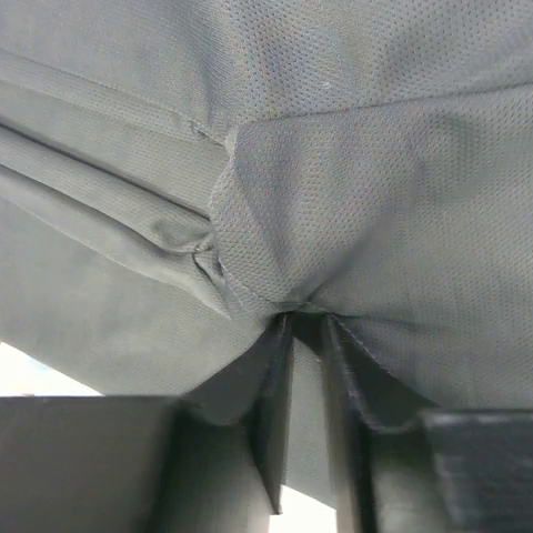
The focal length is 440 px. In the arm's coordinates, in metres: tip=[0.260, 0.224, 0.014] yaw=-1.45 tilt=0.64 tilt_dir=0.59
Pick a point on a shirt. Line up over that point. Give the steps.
Shirt: pixel (445, 167)
Spot straight below the gripper: (311, 318)
Gap right in the picture ~ 0.042 m
Gap up in the picture ~ 0.053 m
Picture right, in the arm's axes = (cos(yaw), sin(yaw)) = (cos(-1.45), sin(-1.45)) = (0.121, -0.993)
Picture up, in the arm's axes = (-sin(yaw), cos(yaw)) = (0.993, 0.121)
Move = gap right * picture right + gap up * picture up = 0.042 * (0.121, -0.993) + 0.053 * (0.993, 0.121) = (0.058, -0.035) m
Goal = tip + move = (0.260, 0.224) + (0.058, -0.035) = (0.318, 0.189) m
Length of the move = sqrt(0.058**2 + (-0.035)**2) = 0.068 m
Already lined up (within 0.02 m)? 0.068 >= 0.02, so no
